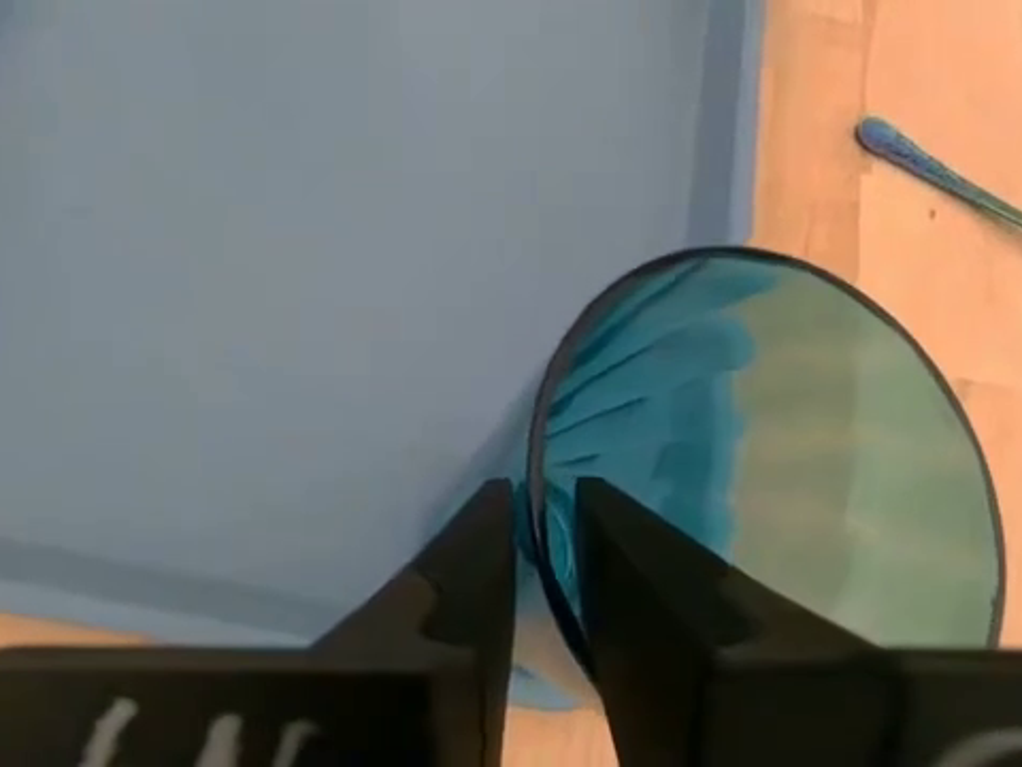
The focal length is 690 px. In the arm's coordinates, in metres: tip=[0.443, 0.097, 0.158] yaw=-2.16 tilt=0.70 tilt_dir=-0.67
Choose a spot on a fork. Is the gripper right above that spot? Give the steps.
Fork: pixel (993, 203)
Spot straight below the gripper: (472, 574)
Error right in the picture ~ 0.246 m
Error up in the picture ~ 0.170 m
Picture right, in the arm's axes = (cos(yaw), sin(yaw)) = (cos(-2.16), sin(-2.16)) = (-0.556, -0.831)
Picture up, in the arm's axes = (-sin(yaw), cos(yaw)) = (0.831, -0.556)
Move = error right * picture right + error up * picture up = 0.246 * (-0.556, -0.831) + 0.170 * (0.831, -0.556) = (0.004, -0.299) m
Goal = tip + move = (0.443, 0.097) + (0.004, -0.299) = (0.447, -0.202) m
Length of the move = sqrt(0.004**2 + (-0.299)**2) = 0.299 m
Lined up (within 0.02 m)? 0.299 >= 0.02, so no
